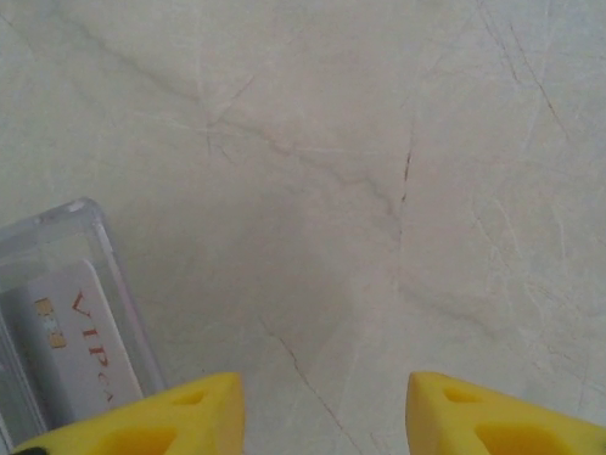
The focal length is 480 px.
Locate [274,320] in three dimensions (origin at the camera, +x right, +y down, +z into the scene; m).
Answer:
(-0.010, 0.031, 0.162)

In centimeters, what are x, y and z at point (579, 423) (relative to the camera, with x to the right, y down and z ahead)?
(4.0, 2.9, 6.8)

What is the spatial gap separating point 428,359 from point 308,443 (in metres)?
0.051

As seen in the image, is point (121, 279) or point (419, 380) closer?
point (419, 380)

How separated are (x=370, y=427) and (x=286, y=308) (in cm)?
5.1

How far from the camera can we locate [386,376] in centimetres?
16.6

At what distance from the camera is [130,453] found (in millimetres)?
73

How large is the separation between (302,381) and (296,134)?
0.275ft

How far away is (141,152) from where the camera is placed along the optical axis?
15.7cm

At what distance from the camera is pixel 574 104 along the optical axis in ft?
0.558

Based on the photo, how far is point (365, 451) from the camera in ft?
0.545

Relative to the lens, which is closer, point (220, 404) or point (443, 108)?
point (220, 404)

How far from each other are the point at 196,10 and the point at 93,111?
4.8cm

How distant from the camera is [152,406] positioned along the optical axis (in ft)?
0.252

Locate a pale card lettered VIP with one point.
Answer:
[77, 340]

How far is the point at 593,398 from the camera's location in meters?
0.173

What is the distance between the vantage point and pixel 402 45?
16.4 centimetres
